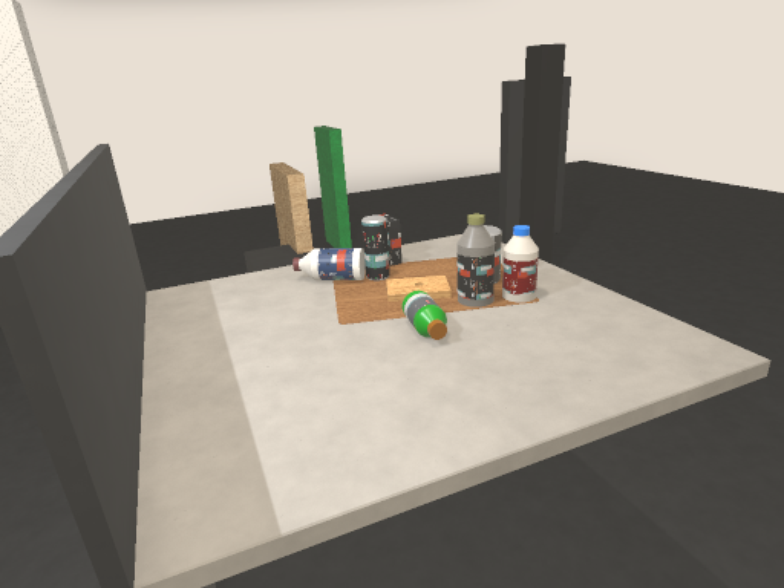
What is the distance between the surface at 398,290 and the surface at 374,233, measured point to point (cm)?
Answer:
13.9 cm
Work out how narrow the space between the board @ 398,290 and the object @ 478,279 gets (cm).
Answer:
1.4 cm
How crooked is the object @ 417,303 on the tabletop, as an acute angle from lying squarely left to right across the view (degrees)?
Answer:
74°
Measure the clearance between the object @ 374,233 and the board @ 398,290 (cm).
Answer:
3.5 cm
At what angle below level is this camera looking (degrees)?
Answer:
23°
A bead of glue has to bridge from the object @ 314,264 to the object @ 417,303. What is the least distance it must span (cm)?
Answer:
21.0 cm
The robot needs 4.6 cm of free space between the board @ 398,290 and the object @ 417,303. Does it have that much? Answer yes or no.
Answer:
yes
